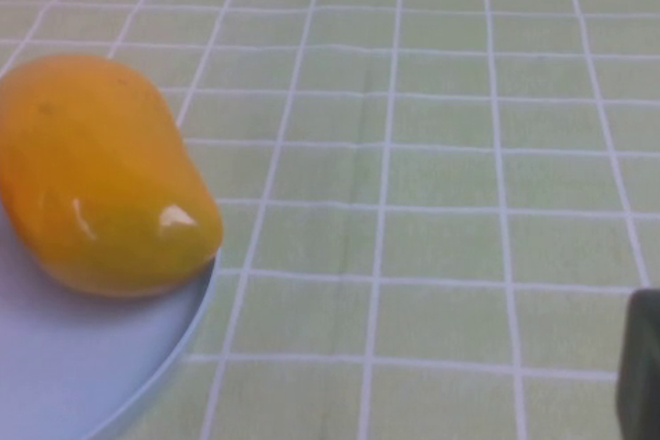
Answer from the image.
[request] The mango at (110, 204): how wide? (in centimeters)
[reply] Roughly 6.5 cm.
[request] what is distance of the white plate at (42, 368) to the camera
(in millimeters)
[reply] It's roughly 284 mm from the lens.
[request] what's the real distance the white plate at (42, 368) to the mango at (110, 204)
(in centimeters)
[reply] approx 6.0 cm
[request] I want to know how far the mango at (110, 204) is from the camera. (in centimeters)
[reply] The depth is 27.8 cm.
